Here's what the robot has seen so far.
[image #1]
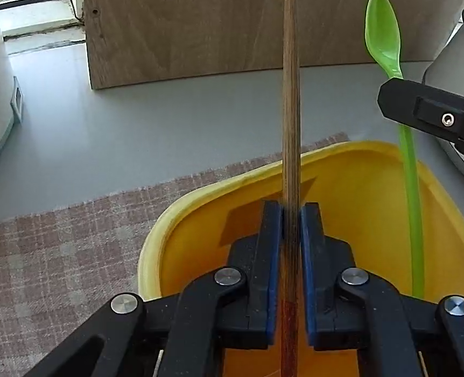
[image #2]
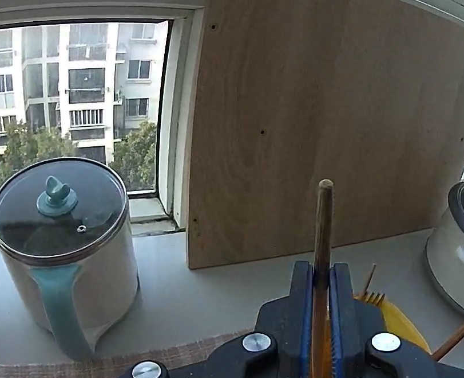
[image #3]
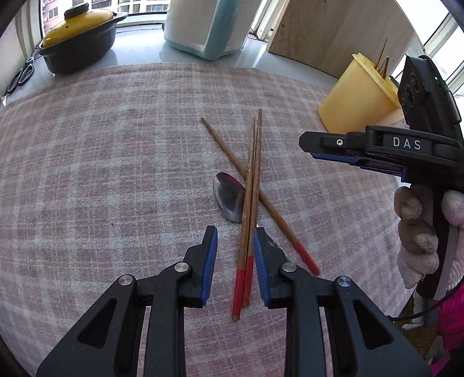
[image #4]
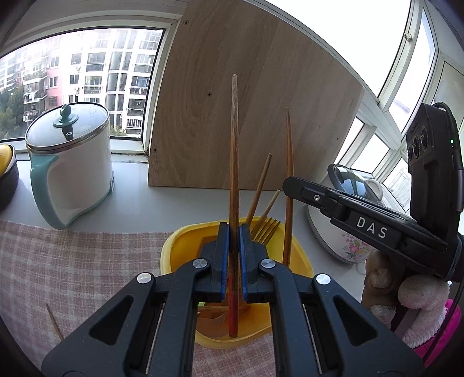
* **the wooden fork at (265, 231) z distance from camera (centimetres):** 20
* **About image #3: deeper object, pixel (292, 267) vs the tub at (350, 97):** tub at (350, 97)
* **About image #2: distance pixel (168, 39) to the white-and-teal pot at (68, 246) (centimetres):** 28
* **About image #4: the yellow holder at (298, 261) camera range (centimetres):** 18
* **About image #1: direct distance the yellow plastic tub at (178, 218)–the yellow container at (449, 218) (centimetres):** 13
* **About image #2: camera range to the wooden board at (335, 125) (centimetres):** 46
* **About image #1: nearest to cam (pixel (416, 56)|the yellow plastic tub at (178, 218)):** yellow plastic tub at (178, 218)
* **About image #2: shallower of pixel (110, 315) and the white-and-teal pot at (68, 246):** white-and-teal pot at (68, 246)
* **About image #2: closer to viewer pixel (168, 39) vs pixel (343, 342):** pixel (343, 342)
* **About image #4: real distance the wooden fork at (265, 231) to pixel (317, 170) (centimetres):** 41
